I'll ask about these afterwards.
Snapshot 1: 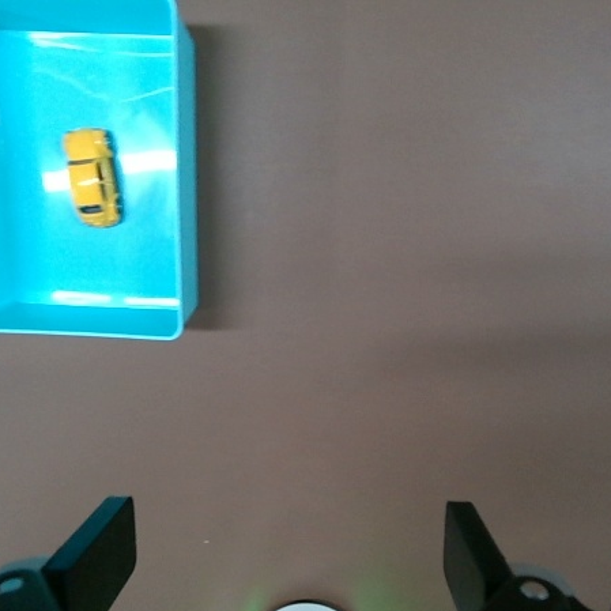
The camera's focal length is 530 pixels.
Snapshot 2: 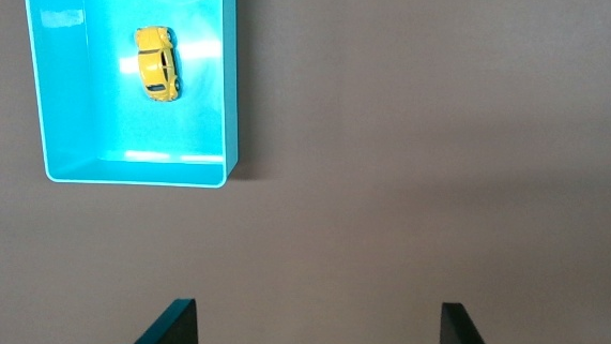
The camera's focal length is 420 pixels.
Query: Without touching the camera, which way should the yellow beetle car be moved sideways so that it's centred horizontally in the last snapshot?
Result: right
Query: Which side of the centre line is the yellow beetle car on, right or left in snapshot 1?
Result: left
